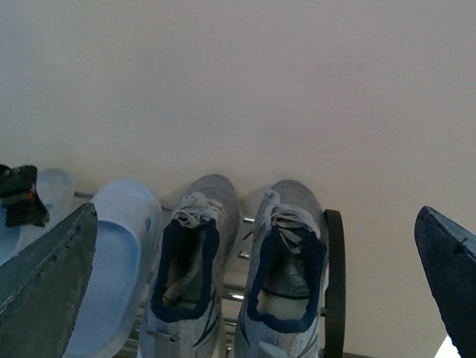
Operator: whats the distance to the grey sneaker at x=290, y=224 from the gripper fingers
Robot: Approximately 286 millimetres.
